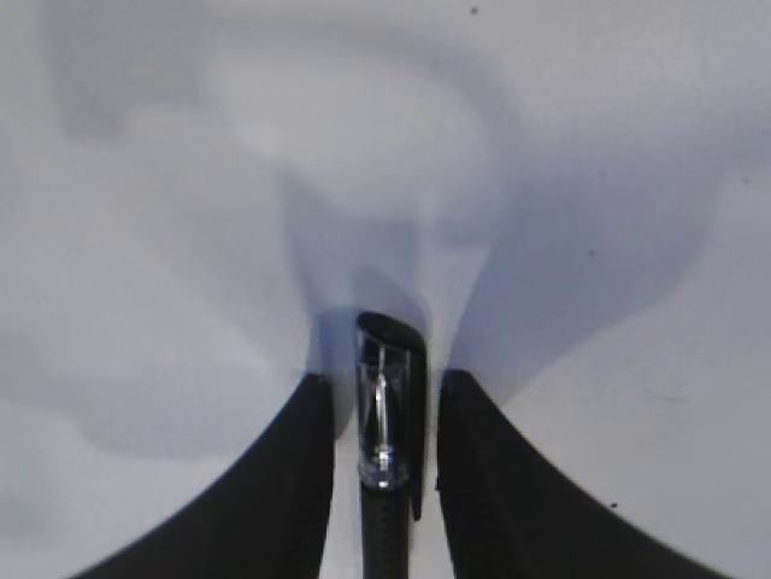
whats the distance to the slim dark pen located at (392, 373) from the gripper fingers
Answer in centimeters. 1.4
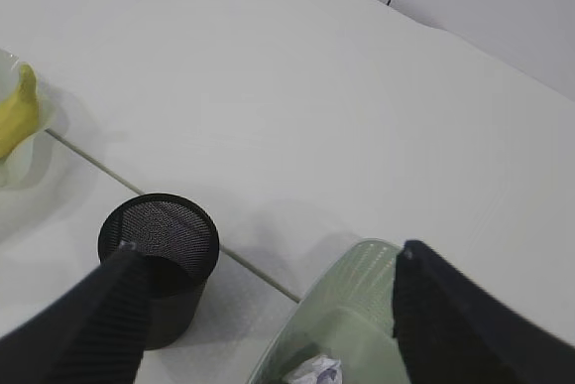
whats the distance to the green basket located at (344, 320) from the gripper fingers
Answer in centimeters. 35.9
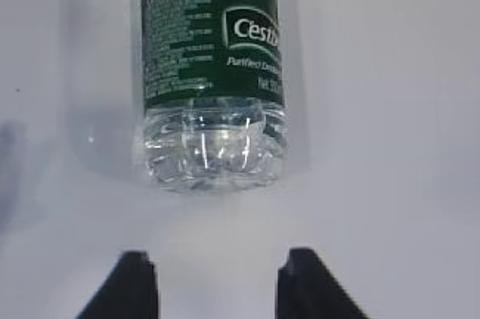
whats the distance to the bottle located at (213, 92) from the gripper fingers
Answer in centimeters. 16.7
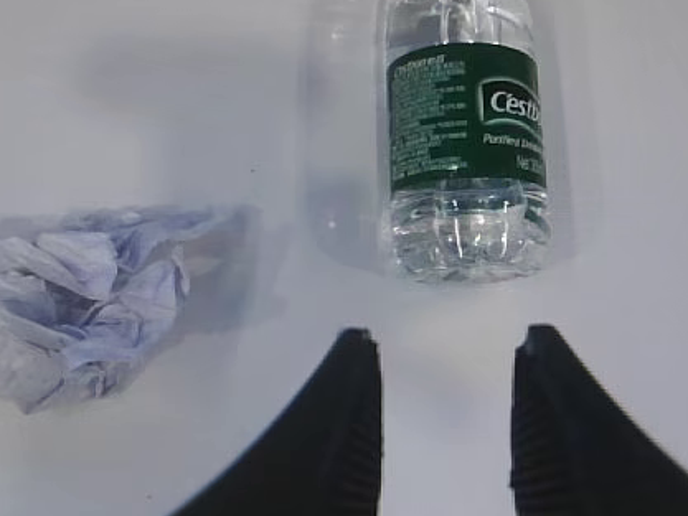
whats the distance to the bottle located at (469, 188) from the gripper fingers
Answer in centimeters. 16.7
